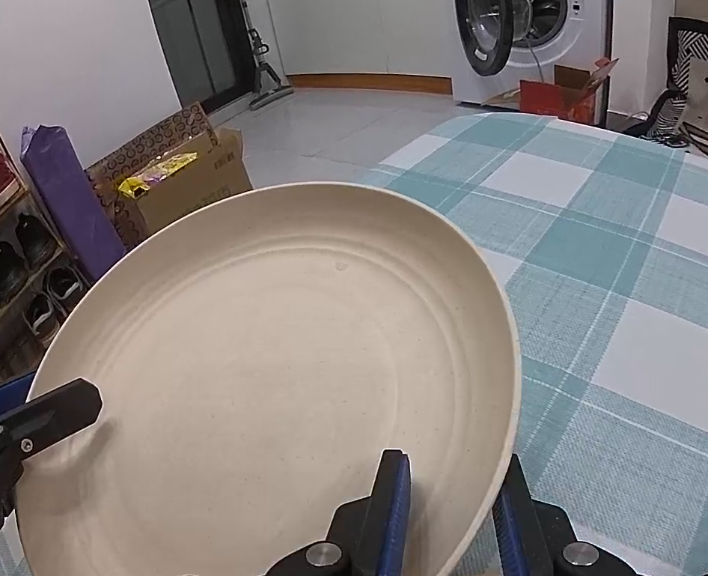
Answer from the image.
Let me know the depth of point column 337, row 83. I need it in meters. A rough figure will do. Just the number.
2.29

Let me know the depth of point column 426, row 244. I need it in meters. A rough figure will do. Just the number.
0.17

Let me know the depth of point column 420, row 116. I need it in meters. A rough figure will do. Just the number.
1.73

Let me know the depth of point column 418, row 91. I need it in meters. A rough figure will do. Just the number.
1.97

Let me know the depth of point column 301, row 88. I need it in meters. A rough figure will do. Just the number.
2.48

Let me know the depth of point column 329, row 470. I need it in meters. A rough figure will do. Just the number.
0.13

